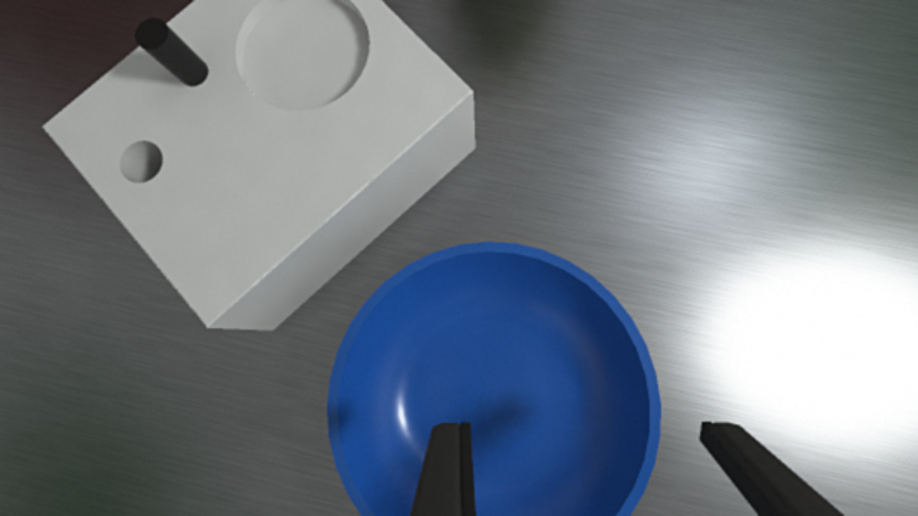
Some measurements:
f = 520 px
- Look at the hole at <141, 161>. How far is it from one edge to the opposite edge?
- about 1.2 cm
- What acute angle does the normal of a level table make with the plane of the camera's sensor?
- about 81°
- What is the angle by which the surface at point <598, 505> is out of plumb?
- about 32°
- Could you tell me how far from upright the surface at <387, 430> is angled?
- about 50°
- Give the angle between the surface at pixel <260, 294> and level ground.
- about 90°
